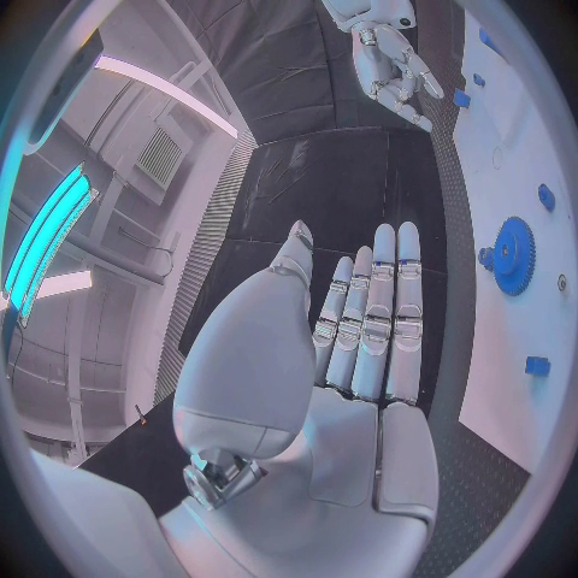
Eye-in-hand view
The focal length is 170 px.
Q: What's the depth to the spot at pixel 263,108?
Options: 45 cm | 397 cm | 93 cm | 193 cm
A: 93 cm
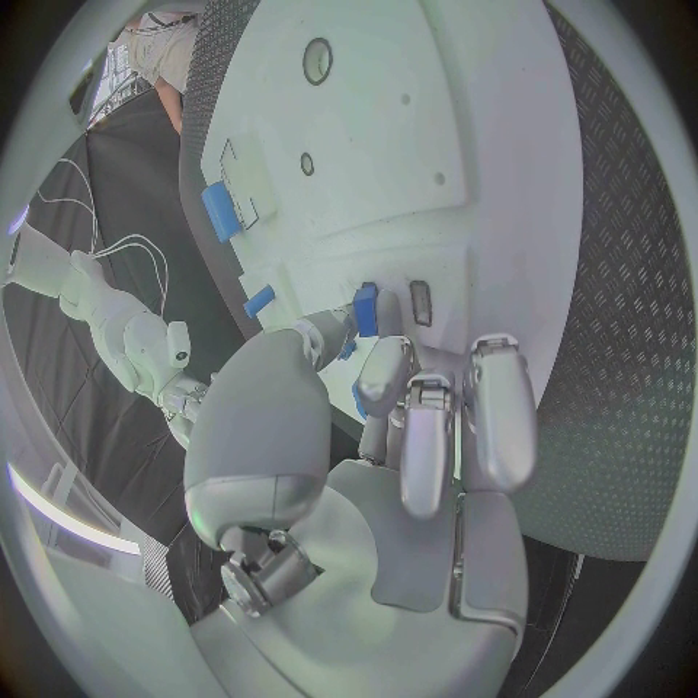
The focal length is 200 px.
Q: What's the depth to the spot at pixel 199,229?
Options: 17 cm | 37 cm | 78 cm
A: 37 cm
